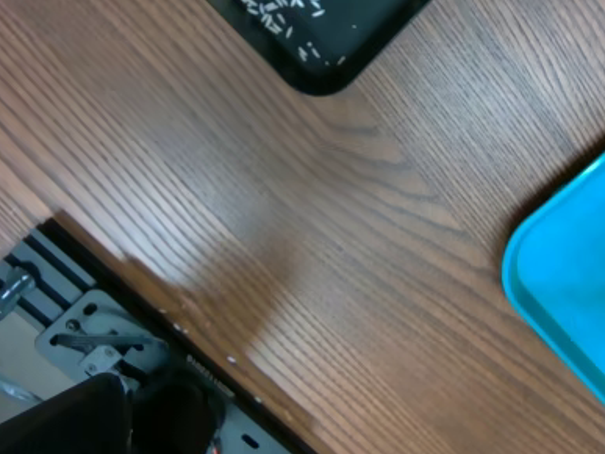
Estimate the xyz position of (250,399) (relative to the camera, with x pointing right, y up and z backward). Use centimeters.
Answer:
(-3.9, -13.6, -40.8)

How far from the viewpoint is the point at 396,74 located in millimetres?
314

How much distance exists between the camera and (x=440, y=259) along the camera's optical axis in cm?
35.1

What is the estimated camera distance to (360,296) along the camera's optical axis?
36.7 centimetres

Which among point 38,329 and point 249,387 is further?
point 249,387

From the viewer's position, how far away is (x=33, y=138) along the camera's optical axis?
1.168ft

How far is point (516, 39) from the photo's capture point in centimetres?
29.8

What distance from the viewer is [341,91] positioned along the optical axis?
12.64 inches

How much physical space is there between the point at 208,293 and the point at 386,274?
0.425ft

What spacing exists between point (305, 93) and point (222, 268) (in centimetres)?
13.7

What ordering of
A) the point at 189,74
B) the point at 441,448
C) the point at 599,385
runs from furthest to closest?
the point at 441,448
the point at 599,385
the point at 189,74

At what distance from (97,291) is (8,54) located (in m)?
0.157

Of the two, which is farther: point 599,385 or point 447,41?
point 599,385

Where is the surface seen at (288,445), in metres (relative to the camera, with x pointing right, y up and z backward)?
(-0.009, -0.166, -0.391)

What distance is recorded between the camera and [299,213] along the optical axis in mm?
352

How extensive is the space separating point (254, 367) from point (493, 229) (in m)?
0.207

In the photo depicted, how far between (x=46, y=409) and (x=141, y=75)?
28.6cm

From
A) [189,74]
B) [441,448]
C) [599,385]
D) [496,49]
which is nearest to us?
[496,49]

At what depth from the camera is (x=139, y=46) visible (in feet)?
1.075

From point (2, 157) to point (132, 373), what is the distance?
0.167 m

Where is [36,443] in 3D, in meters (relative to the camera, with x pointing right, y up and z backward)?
(-0.036, -0.030, -0.076)

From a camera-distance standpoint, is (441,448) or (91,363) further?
(441,448)

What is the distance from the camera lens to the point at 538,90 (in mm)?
305
